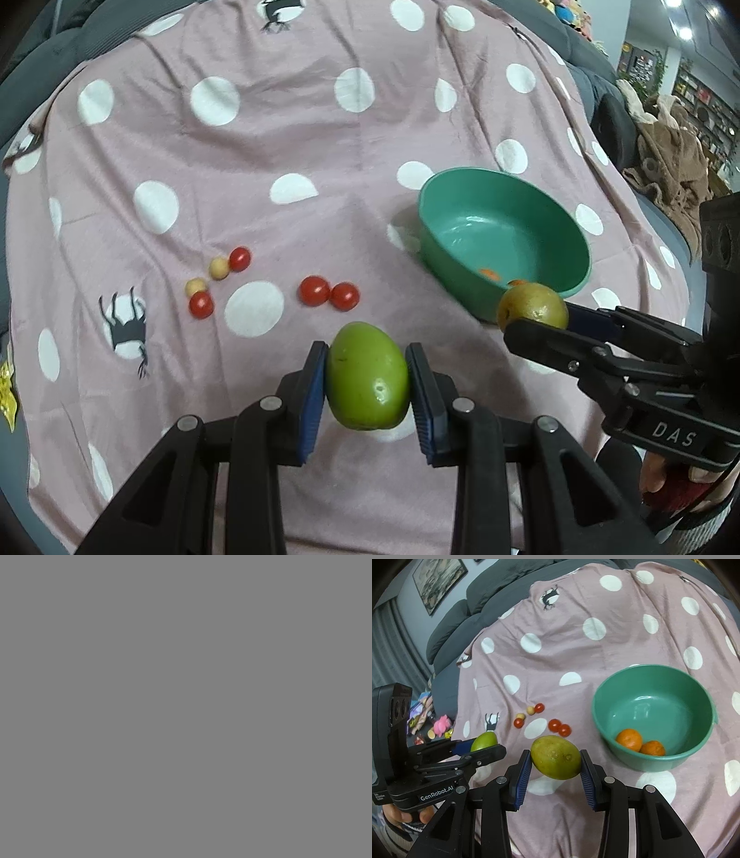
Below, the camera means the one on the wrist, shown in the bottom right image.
<question>What width must the gripper clear to close on the yellow-green mango at [556, 757]? I need it in metres. Roughly is fine.</question>
<answer>0.04 m</answer>
<question>Which is the more faraway one, the yellow-green mango at [556, 757] or the pink cloth at [579, 655]?</question>
<answer>the pink cloth</answer>
